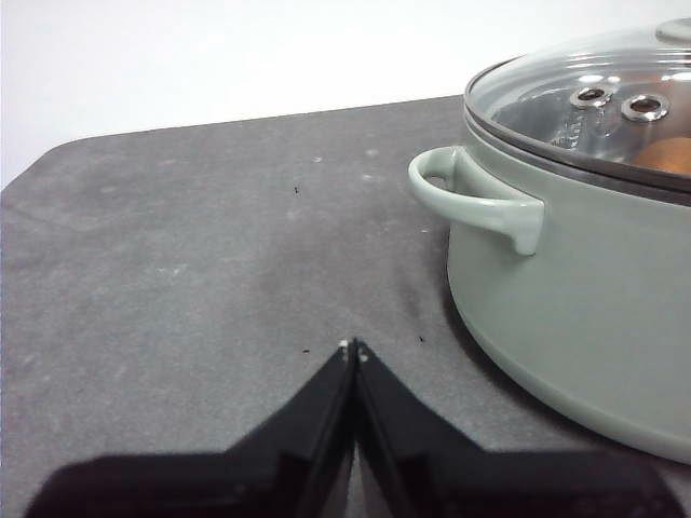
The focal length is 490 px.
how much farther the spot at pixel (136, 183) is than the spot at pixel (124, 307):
19.9 cm
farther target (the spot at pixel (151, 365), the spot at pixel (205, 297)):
the spot at pixel (205, 297)
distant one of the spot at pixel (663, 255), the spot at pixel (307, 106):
the spot at pixel (307, 106)
